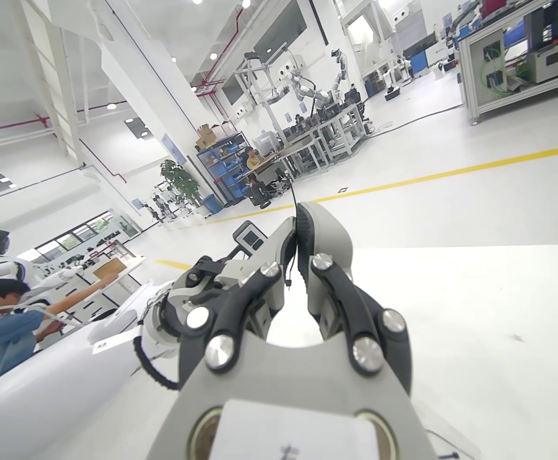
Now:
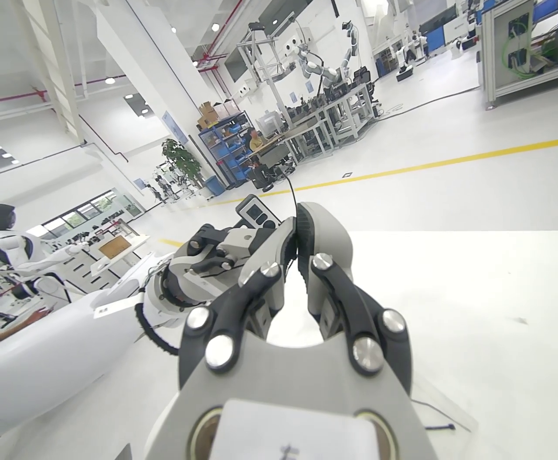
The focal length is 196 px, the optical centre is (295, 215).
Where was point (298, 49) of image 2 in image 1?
[291, 75]
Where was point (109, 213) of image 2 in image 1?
[105, 234]
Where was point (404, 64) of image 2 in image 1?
[391, 85]
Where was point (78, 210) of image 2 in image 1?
[73, 232]
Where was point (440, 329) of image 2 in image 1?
[439, 350]
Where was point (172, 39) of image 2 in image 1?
[172, 68]
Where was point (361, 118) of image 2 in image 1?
[354, 135]
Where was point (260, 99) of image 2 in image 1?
[256, 120]
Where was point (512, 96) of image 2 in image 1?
[495, 112]
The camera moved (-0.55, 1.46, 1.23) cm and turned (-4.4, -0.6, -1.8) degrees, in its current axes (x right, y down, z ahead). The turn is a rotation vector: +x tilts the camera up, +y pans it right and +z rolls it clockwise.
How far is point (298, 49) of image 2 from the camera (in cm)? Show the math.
In image 1: (291, 75)
Lens distortion: small
Corrected for the turn = (291, 75) rotated by (4.4, 0.6, 1.8) degrees = (298, 51)
Parallax in y = 51 − 49 = 2 px, too small to triangulate
Depth by eye ≈ 329.8 cm
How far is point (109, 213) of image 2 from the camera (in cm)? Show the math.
In image 1: (105, 234)
Lens distortion: small
Corrected for the turn = (105, 234) rotated by (4.4, 0.6, 1.8) degrees = (109, 213)
Parallax in x = 109 − 109 = 0 px, too small to triangulate
Depth by eye ≈ 577.8 cm
